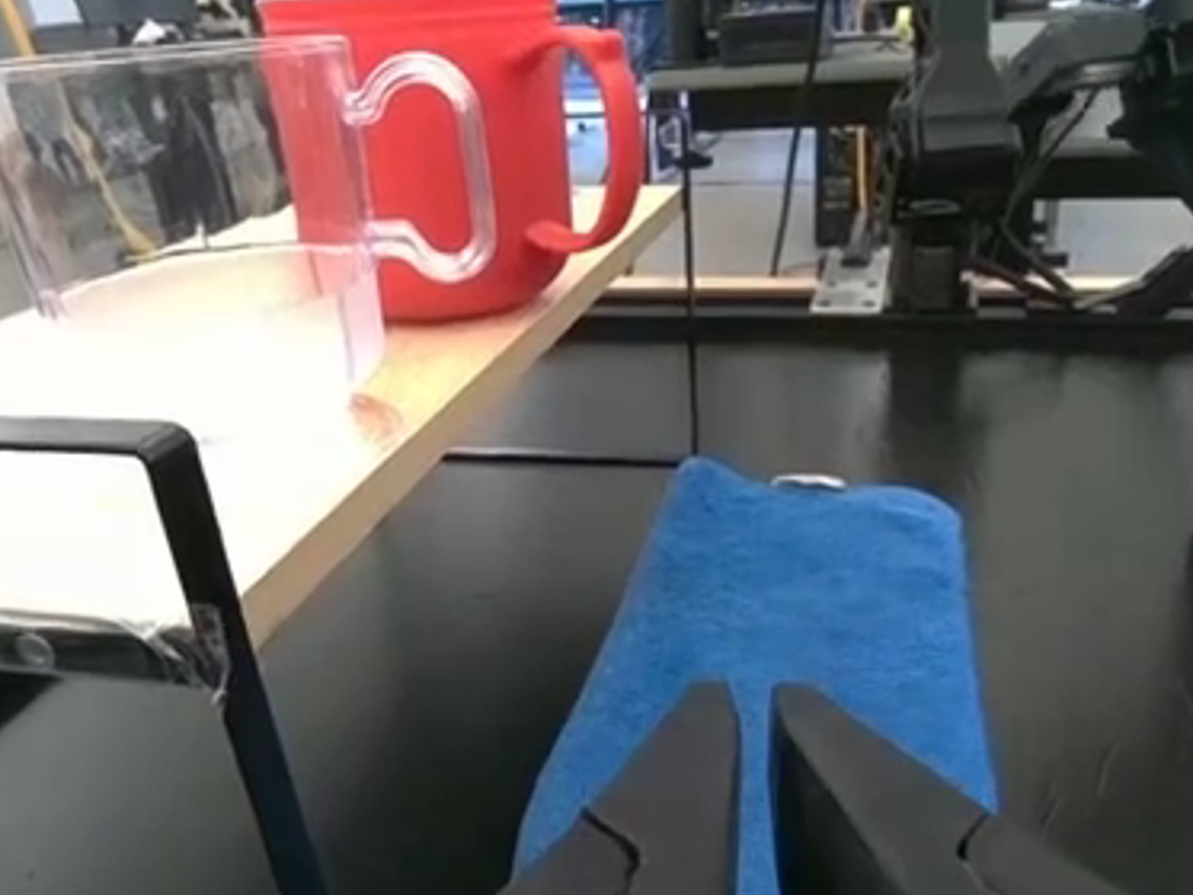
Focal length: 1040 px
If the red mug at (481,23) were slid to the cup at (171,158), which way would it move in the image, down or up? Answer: Down
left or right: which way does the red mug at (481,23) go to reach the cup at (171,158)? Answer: Left
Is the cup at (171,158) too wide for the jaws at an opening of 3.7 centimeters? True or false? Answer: True
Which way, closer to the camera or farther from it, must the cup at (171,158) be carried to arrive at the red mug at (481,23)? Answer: Farther
